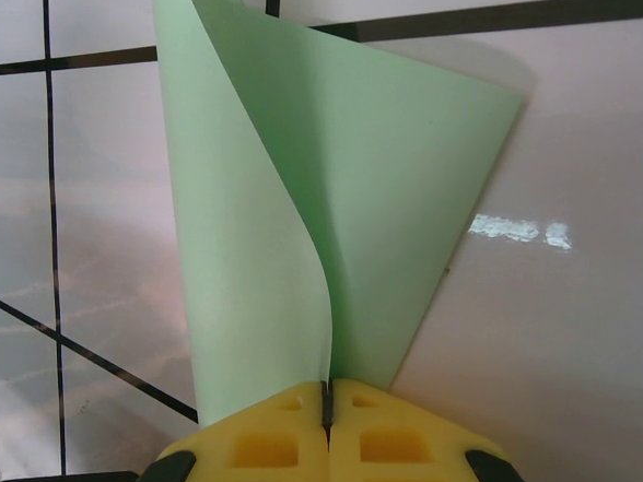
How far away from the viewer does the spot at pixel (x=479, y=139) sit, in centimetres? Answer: Around 7.3 centimetres
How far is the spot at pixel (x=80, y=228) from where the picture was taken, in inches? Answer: Around 5.8 inches
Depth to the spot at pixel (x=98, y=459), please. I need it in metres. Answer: Around 0.159 metres
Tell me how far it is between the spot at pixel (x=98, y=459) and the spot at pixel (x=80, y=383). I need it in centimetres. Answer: Around 2.9 centimetres
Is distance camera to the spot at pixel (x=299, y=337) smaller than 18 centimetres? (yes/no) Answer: Yes
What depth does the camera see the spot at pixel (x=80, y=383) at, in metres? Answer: Around 0.160 metres
